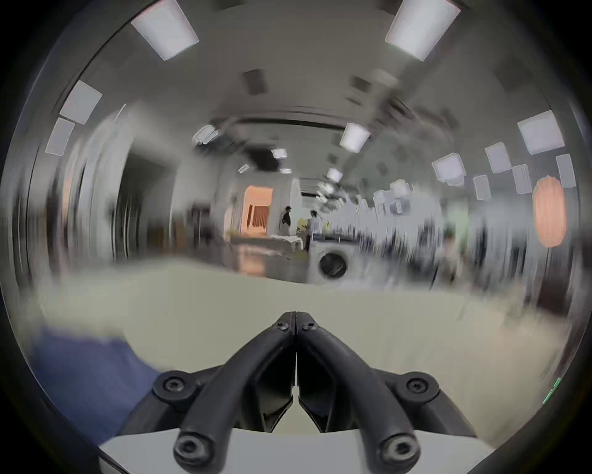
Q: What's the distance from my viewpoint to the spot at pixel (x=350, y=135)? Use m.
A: 3.839 m, roughly.
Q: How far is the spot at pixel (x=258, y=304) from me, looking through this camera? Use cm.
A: Looks like 66.0 cm.
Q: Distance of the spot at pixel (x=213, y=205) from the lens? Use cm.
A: Estimated at 636.3 cm.
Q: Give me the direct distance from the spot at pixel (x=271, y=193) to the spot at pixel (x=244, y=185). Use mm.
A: Roughly 1246 mm.
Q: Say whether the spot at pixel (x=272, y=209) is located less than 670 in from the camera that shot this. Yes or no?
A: yes
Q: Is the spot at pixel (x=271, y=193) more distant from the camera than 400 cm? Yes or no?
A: yes
